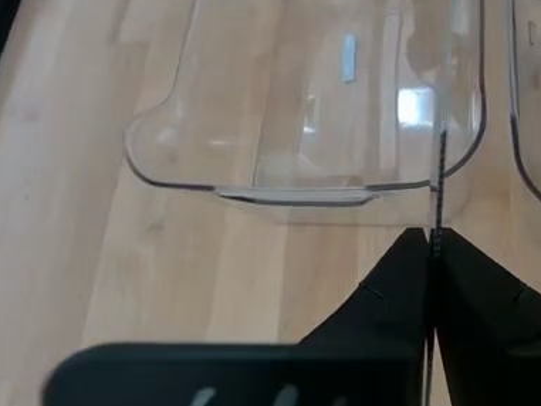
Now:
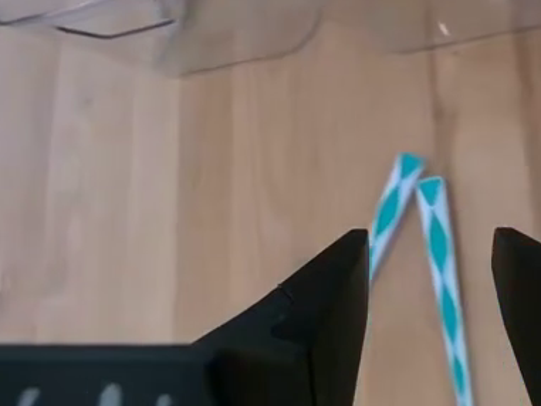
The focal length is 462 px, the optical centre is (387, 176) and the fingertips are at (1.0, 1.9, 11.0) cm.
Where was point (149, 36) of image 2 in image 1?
[313, 207]
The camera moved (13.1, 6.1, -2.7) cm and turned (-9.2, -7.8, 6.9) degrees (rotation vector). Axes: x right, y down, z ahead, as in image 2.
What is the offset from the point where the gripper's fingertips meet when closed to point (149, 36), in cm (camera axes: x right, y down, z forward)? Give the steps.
Match in image 1: (313, 207)
Lens distortion: small
Corrected for the turn = (313, 207) rotated by (9.2, 7.8, -6.9) degrees = (376, 138)
Shift in x = 376 - 149 = 227 px
Pixels from centre = 376 - 387 = -11 px
Depth = (focal length * move right - pixels from centre * move ahead) / shift = (462 * 13.1 - (-11) * (-2.7)) / 227 = (6052.2 - 29.7) / 227 = 6022.5 / 227 = 26.5 cm
Right of the camera ≈ -13.8 cm
Down from the camera ≈ -8.1 cm
Offset = (right, down, depth) - fingertips = (-13.8, -8.1, 26.5) - (1.0, 1.9, 11.0) = (-14.8, -10.0, 15.5) cm
Between the fingers? no
